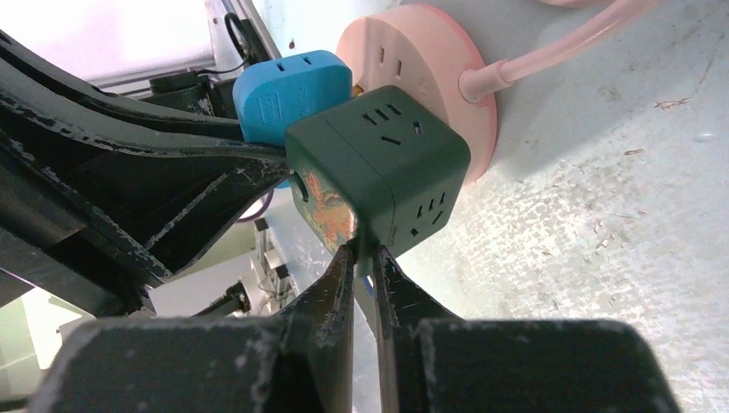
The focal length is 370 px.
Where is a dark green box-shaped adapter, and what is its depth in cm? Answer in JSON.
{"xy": [378, 158], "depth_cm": 14.0}
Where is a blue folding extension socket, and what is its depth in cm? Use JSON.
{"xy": [292, 86], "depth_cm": 16.1}
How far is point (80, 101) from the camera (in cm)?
13.0
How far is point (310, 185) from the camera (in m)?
0.151
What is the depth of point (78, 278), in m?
0.123
